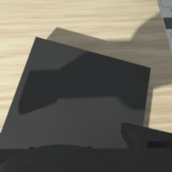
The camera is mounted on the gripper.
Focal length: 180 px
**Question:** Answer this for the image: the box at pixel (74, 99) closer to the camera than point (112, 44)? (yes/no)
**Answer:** yes

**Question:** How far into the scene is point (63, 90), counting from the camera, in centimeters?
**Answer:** ~19.5 cm

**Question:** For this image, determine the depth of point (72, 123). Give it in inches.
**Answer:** ~7.3 in

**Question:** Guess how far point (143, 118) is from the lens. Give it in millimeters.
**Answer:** ~203 mm

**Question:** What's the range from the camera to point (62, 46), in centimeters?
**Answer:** ~21.0 cm

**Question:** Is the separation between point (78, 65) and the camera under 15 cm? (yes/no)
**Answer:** no

